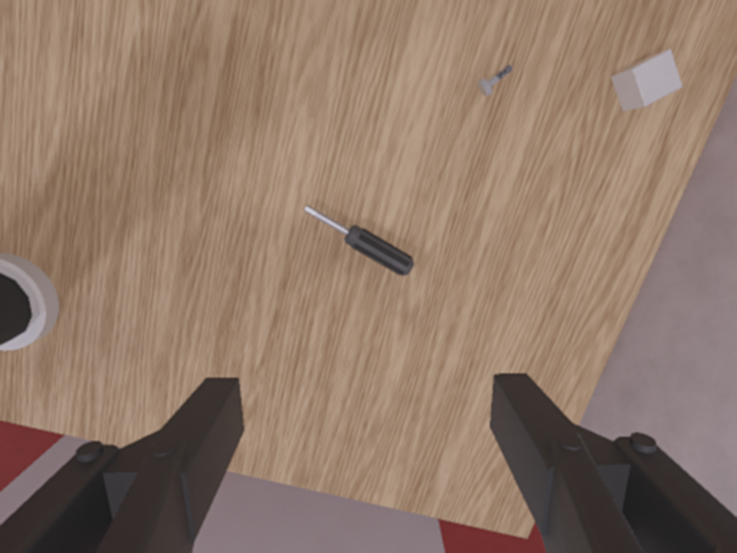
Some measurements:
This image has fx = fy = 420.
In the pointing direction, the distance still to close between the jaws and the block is 0.248 m.
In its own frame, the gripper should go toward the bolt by 0.100 m to the right and 0.126 m up.
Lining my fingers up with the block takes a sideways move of 0.221 m to the right.
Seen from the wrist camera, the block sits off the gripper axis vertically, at 0.126 m up.
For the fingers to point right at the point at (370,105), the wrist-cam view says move up.
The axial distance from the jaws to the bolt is 0.265 m.
